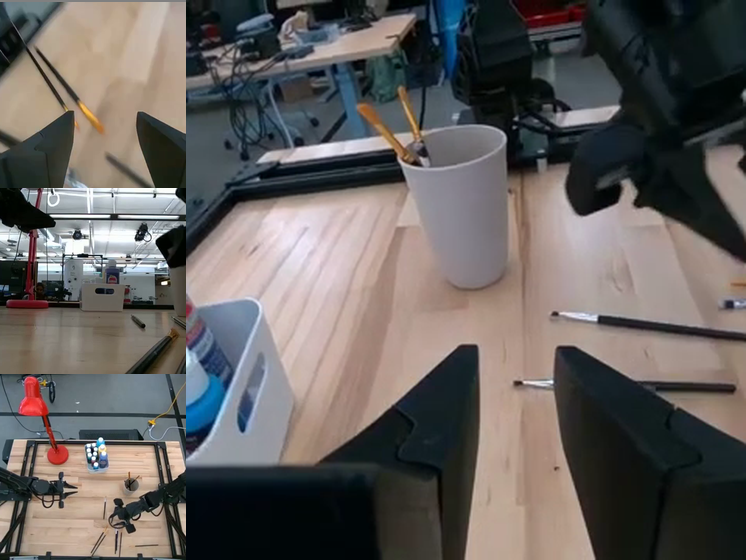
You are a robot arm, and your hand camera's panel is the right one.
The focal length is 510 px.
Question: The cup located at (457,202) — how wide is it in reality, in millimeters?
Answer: 70 millimeters

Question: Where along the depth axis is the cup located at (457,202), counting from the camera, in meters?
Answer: 0.372 meters

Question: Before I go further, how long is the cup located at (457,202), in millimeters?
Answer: 133 millimeters

